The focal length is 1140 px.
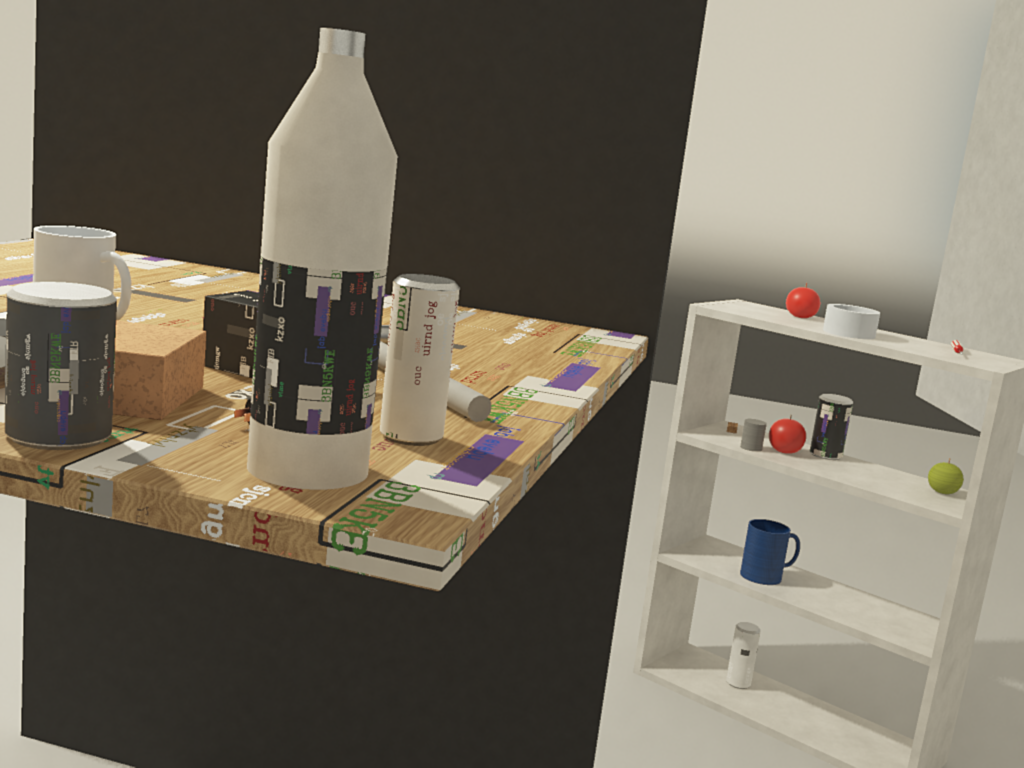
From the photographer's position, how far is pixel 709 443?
2.297 meters

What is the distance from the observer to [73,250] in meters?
1.121

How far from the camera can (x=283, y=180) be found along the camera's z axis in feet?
2.479

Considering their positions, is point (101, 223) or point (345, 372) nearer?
point (345, 372)

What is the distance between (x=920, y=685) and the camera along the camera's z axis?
8.466 ft

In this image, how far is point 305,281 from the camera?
0.762m

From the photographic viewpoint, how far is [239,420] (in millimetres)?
940

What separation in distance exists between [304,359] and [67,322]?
171 millimetres

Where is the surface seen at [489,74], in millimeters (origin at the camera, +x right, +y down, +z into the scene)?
(-31, -420, 1544)

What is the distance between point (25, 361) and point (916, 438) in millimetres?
4632

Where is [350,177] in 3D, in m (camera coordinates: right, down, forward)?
(-0.106, -0.136, 0.751)

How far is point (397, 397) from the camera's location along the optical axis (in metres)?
0.917

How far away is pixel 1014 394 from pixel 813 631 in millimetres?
1004

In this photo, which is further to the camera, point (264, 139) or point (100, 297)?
point (264, 139)

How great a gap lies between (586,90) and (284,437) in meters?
0.881

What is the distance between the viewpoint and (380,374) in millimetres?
1157

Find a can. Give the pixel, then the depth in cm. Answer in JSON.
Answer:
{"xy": [59, 365], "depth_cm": 79.6}

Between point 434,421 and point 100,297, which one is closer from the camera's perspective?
point 100,297
